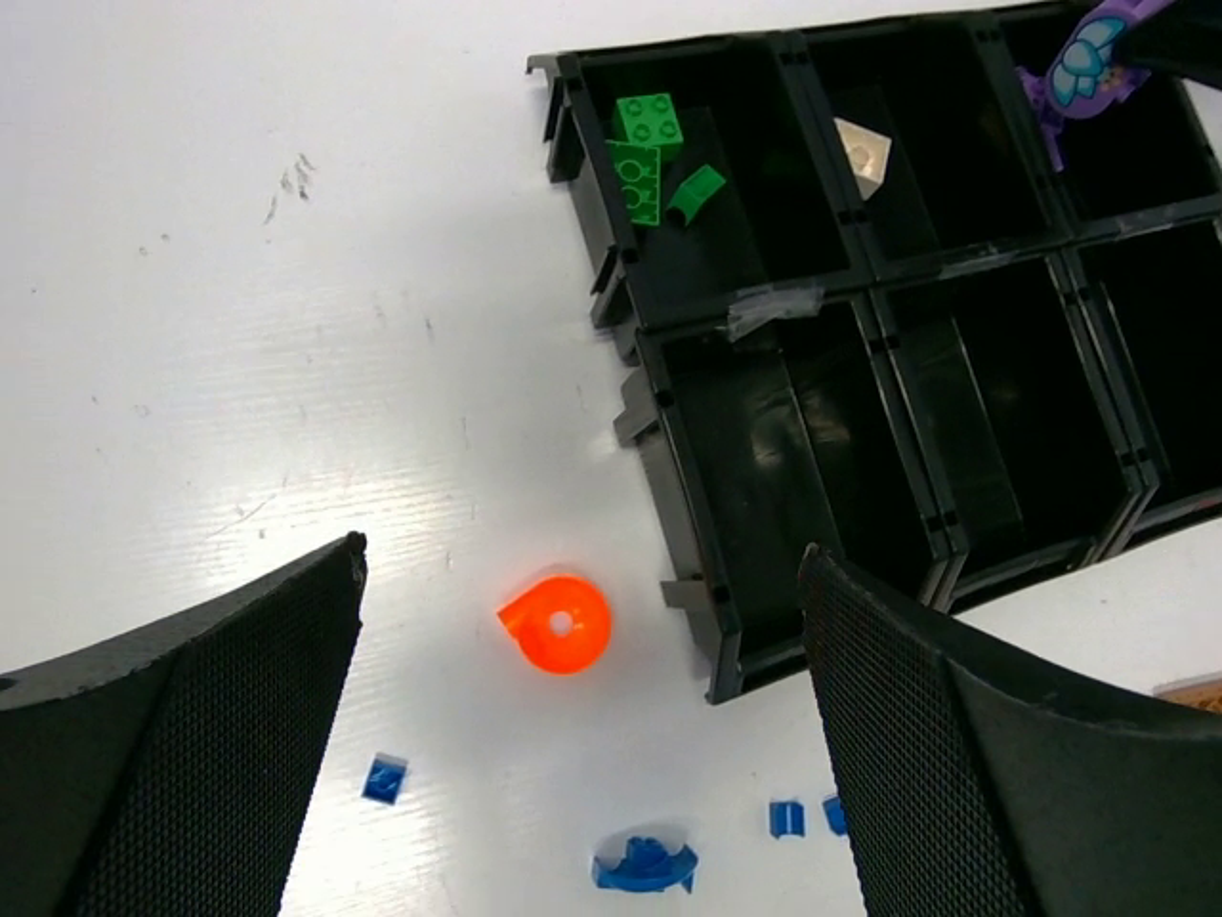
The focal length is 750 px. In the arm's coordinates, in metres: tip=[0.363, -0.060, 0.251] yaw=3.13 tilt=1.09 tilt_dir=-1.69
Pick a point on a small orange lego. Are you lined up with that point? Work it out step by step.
Small orange lego: at (558, 619)
Where the gripper would land if it went straight down: (503, 589)
Gap right in the image ≈ 0.027 m
Gap up in the image ≈ -0.015 m
Image right, in the arm's axes = (cos(yaw), sin(yaw)) = (cos(3.13), sin(3.13)) = (-1.000, 0.012)
Image up, in the arm's axes = (-sin(yaw), cos(yaw)) = (-0.012, -1.000)
Move = gap right × image right + gap up × image up = 0.027 × (-1.000, 0.012) + (-0.015) × (-0.012, -1.000) = (-0.027, 0.015) m
Target = tip + move = (0.363, -0.060) + (-0.027, 0.015) = (0.336, -0.045) m
Distance to move = √((-0.027)² + 0.015²) = 0.031 m
Lined up (within 0.02 m)? 0.031 ≥ 0.02, so no
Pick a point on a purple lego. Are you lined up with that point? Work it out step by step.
Purple lego: at (1083, 81)
Where the gripper would land if it went straight down: (503, 589)
Gap right in the image ≈ 0.292 m
Gap up in the image ≈ 0.271 m
Image right, in the arm's axes = (cos(yaw), sin(yaw)) = (cos(3.13), sin(3.13)) = (-1.000, 0.012)
Image up, in the arm's axes = (-sin(yaw), cos(yaw)) = (-0.012, -1.000)
Move = gap right × image right + gap up × image up = 0.292 × (-1.000, 0.012) + 0.271 × (-0.012, -1.000) = (-0.295, -0.267) m
Target = tip + move = (0.363, -0.060) + (-0.295, -0.267) = (0.068, -0.327) m
Distance to move = √((-0.295)² + (-0.267)²) = 0.398 m
Lined up (within 0.02 m)? 0.398 ≥ 0.02, so no
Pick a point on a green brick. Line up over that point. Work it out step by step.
Green brick: at (646, 119)
Where the gripper would land if it went straight down: (503, 589)
Gap right in the image ≈ 0.067 m
Gap up in the image ≈ 0.260 m
Image right, in the arm's axes = (cos(yaw), sin(yaw)) = (cos(3.13), sin(3.13)) = (-1.000, 0.012)
Image up, in the arm's axes = (-sin(yaw), cos(yaw)) = (-0.012, -1.000)
Move = gap right × image right + gap up × image up = 0.067 × (-1.000, 0.012) + 0.260 × (-0.012, -1.000) = (-0.070, -0.259) m
Target = tip + move = (0.363, -0.060) + (-0.070, -0.259) = (0.293, -0.319) m
Distance to move = √((-0.070)² + (-0.259)²) = 0.268 m
Lined up already (within 0.02 m)? 0.268 ≥ 0.02, so no
